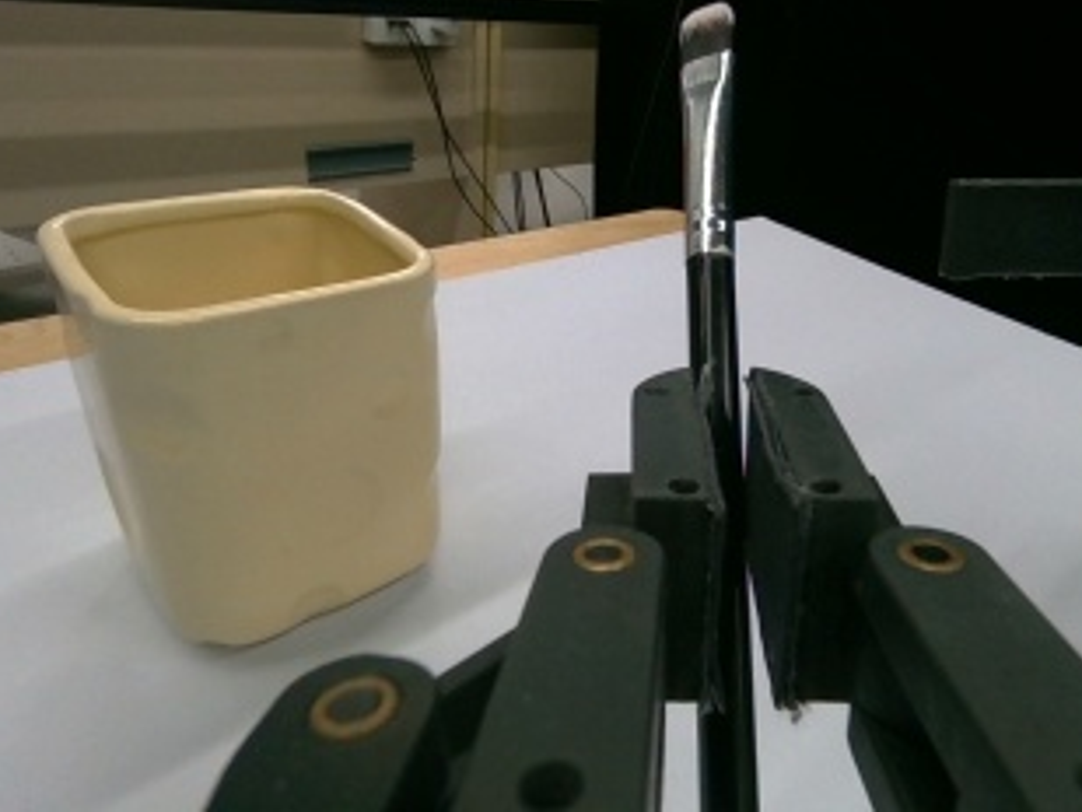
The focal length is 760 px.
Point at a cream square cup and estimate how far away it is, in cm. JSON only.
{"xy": [274, 526], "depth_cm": 20.0}
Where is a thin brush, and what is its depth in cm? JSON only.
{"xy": [730, 761], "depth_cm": 8.2}
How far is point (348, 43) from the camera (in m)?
1.307
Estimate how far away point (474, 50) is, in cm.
145.3
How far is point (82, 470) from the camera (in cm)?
27.8
